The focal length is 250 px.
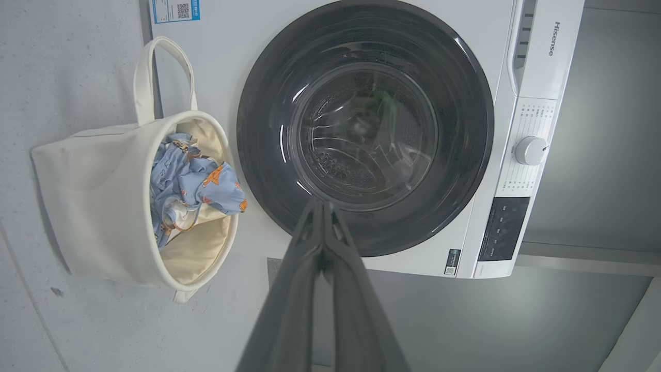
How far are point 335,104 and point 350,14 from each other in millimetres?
159

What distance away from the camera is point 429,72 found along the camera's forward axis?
1.478 feet

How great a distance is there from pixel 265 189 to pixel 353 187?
0.187 meters

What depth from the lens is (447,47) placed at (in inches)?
16.68

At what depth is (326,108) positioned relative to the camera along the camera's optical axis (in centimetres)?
51.8

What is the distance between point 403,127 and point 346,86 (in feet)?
0.461

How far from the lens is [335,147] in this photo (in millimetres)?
547

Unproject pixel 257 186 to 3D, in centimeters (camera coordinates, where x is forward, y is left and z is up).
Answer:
(51.6, 14.5, -1.4)

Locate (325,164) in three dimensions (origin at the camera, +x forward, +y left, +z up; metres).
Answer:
(0.554, 0.010, 0.035)

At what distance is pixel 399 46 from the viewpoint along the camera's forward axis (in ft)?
1.455

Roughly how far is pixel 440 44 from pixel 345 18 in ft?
0.551

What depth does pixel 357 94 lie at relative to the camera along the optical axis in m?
0.508

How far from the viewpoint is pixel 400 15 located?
1.359ft

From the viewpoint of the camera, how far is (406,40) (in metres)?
0.434

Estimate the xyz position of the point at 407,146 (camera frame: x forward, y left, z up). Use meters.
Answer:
(0.513, -0.157, 0.068)

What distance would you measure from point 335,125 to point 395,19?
8.62 inches

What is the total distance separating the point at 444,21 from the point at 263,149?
1.300ft

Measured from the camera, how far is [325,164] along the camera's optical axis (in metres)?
0.554
